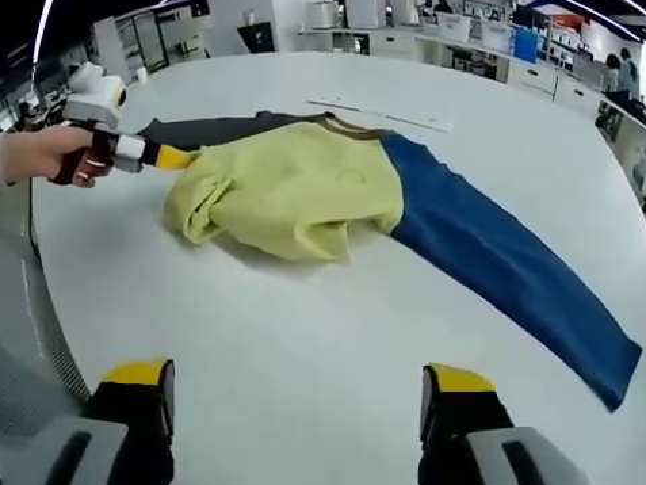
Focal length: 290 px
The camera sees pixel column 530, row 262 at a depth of 23.1 cm.
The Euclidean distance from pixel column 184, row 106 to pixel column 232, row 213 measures 58.8 cm.
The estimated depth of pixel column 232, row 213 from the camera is 24.5 cm.
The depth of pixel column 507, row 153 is 37.8 cm.
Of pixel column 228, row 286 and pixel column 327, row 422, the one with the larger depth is pixel column 228, row 286.
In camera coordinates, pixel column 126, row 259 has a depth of 26.1 cm.
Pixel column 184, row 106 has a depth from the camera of 63.6 cm.
